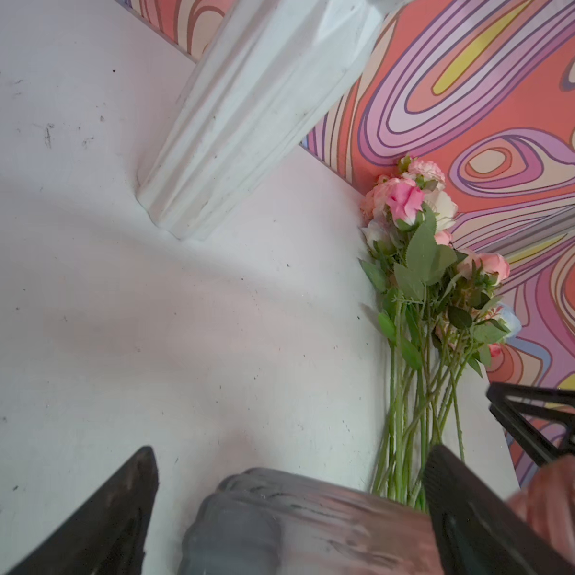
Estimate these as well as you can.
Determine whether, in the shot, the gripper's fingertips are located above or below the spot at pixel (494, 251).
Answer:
below
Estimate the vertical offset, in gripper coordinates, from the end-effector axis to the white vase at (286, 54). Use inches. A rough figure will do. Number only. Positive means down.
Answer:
-4
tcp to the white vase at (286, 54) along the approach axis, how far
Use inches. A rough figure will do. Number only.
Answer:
6
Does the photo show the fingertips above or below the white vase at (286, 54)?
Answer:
below
